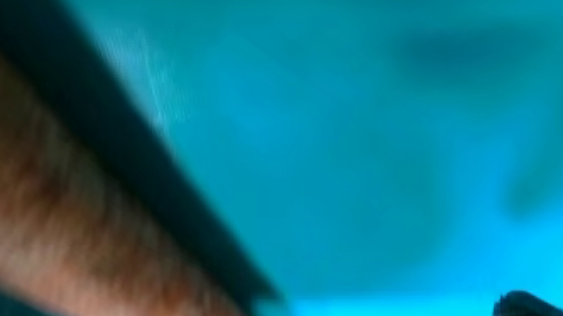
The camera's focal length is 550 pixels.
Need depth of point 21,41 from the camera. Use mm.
approx. 80 millimetres
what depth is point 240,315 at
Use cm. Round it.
approx. 12 centimetres
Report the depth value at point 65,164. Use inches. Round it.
approx. 3 inches
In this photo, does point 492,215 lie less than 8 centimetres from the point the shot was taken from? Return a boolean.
false
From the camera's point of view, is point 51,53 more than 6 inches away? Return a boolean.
false
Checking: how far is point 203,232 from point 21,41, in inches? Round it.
approx. 2 inches
